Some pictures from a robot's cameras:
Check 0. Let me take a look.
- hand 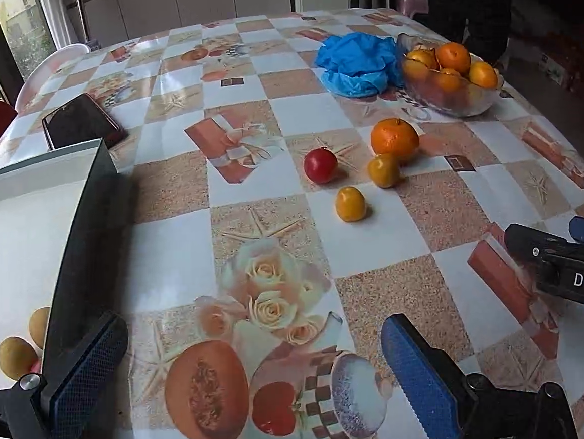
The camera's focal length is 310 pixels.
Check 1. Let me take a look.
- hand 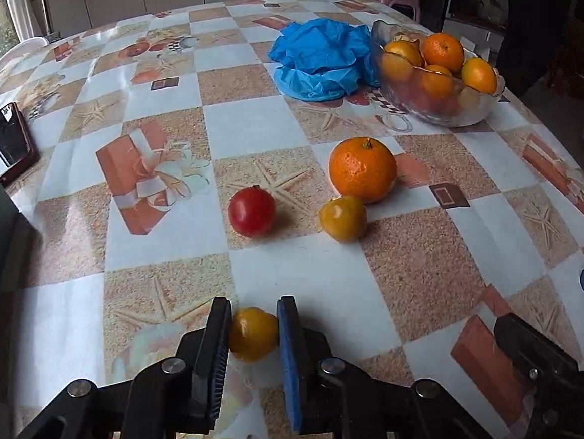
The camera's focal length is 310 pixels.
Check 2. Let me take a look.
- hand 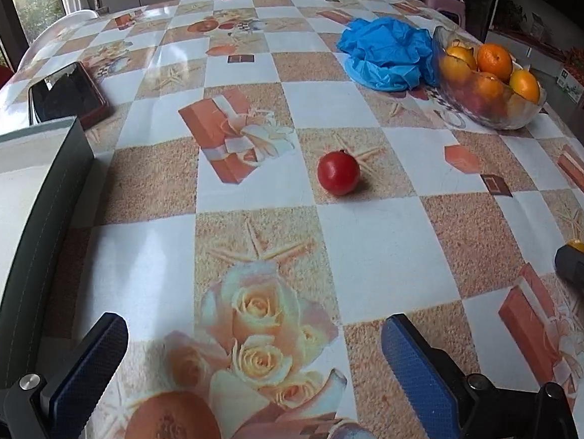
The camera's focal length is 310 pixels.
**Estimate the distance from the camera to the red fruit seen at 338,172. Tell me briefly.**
152 mm from the camera.

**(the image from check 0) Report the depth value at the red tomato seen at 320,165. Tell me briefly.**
It's 195 mm away.

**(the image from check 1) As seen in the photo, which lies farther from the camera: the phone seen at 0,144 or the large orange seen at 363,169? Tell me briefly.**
Farther: the phone

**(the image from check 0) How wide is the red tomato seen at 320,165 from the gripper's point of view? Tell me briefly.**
It measures about 21 mm.

